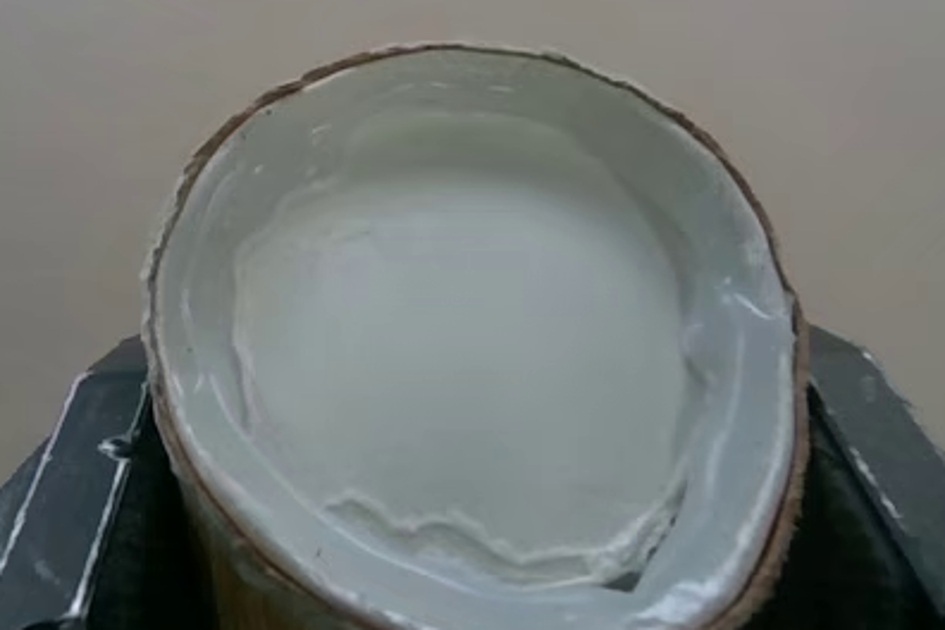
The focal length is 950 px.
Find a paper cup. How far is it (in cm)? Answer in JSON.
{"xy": [473, 328], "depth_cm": 7.6}
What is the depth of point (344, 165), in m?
0.082
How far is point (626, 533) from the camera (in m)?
0.066
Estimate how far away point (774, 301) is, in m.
0.072
